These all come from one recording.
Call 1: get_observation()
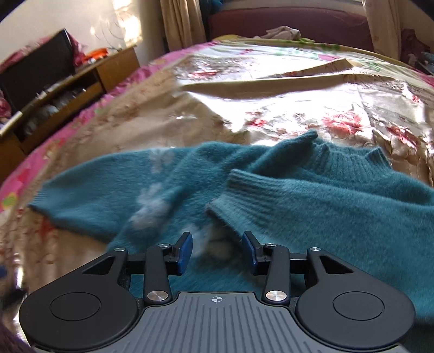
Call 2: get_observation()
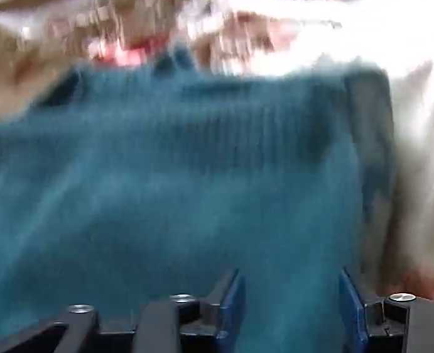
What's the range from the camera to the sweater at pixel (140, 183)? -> Roughly 10.8 inches.
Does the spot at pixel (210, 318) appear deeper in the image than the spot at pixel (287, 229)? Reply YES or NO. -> NO.
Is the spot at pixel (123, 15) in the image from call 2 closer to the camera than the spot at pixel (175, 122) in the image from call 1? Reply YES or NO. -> NO.
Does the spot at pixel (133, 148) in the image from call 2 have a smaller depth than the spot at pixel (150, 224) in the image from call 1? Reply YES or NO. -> NO.
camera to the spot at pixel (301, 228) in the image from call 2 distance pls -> Roughly 8.8 inches.
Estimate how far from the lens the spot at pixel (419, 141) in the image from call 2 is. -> Roughly 10.0 inches.
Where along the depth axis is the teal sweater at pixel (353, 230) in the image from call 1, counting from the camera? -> Roughly 6.0 inches.
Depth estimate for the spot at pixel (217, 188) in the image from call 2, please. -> Roughly 10.1 inches.
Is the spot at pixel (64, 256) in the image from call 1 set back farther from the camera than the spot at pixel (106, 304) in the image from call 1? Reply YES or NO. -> YES.
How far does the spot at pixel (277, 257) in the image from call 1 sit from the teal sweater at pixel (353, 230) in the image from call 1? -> Roughly 4.7 inches.
